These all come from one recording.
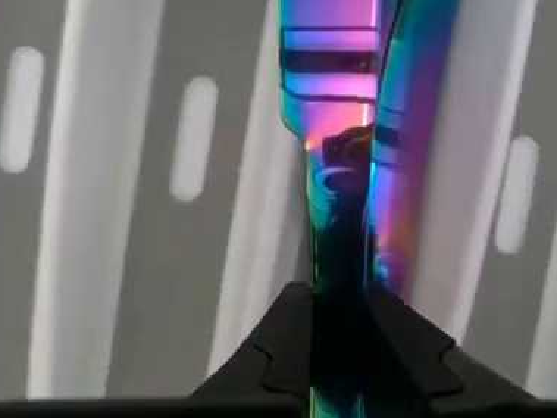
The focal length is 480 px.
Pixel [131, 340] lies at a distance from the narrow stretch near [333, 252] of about four inches.
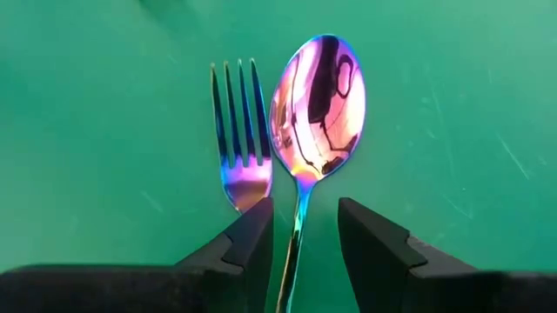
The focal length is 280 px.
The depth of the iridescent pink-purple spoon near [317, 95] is five inches.
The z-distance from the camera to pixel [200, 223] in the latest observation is five inches.
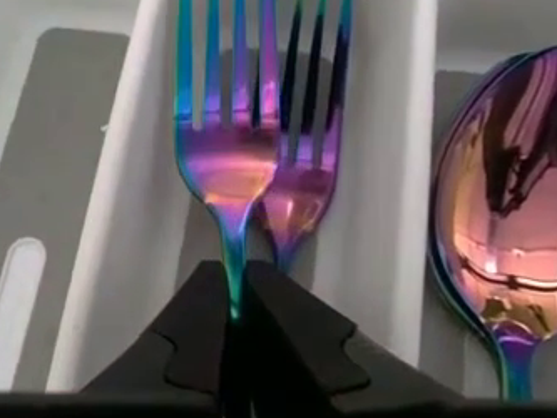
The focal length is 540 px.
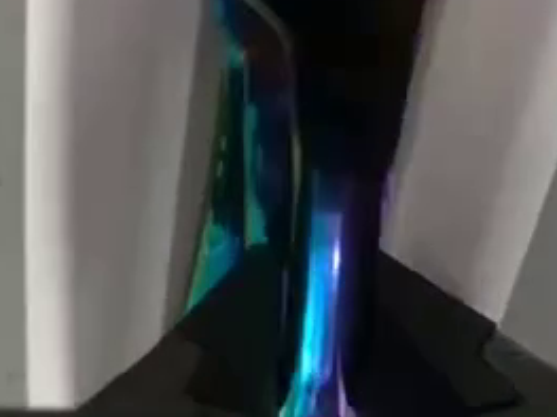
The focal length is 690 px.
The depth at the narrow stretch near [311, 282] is four inches.
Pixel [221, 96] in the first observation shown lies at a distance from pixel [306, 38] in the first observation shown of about three inches.
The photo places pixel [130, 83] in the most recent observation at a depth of four inches.
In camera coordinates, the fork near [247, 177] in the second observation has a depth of five inches.
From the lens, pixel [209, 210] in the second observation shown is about five inches away.
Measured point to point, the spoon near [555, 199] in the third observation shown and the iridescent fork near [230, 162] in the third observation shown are three inches apart.
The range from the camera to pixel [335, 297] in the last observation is four inches.
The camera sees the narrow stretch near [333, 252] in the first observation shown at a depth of four inches.
